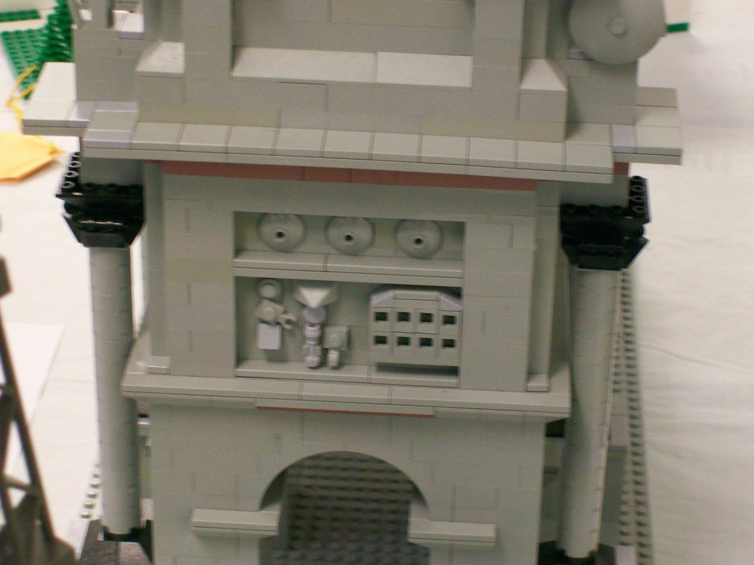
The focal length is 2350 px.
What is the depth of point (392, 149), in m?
0.809
